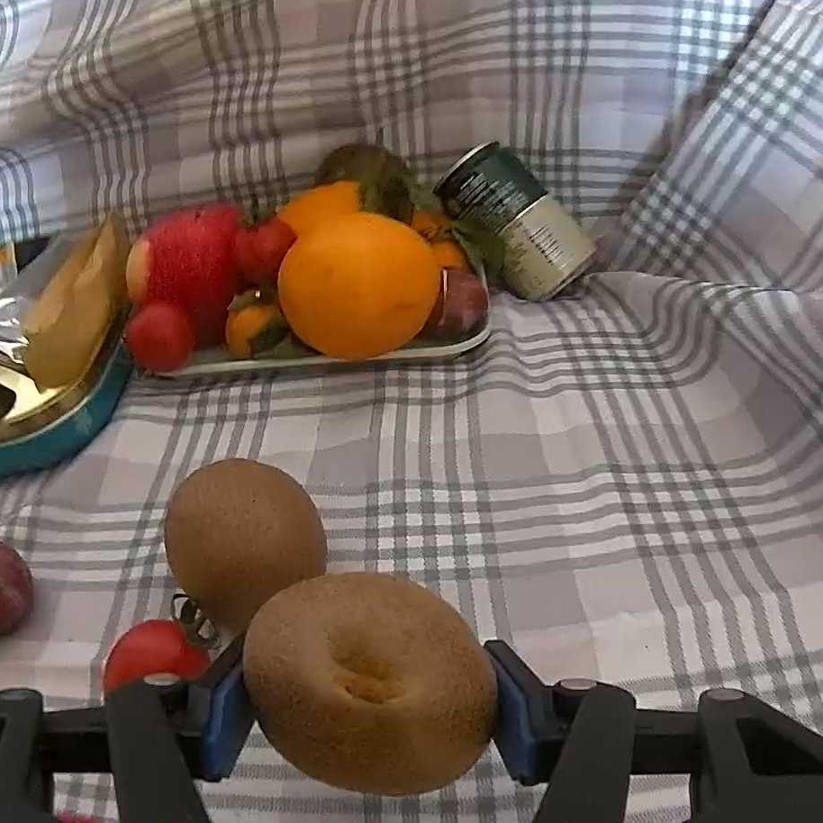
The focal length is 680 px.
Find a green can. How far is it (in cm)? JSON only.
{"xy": [492, 187], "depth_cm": 35.9}
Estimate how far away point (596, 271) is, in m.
0.366
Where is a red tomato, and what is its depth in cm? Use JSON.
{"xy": [157, 646], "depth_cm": 19.3}
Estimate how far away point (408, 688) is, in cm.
10.5
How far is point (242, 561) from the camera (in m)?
0.208
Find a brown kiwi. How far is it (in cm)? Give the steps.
Pixel: (371, 683)
Opposite edges: (246, 684), (495, 684)
Span in pixels = 495 - 246 = 249 px
Physical span ≈ 4.2 cm
Depth = focal length · physical span / span in pixels = 680 · 4.2 / 249 = 11.5 cm
